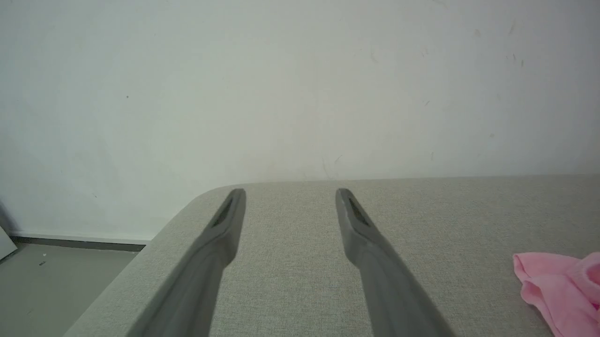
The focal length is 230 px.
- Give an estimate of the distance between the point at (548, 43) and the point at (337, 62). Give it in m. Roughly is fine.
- 0.43 m
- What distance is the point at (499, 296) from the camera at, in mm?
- 193 mm
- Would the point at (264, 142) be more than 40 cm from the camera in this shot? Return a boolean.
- True
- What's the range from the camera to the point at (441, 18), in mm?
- 446 mm
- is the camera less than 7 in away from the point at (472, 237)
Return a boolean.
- False
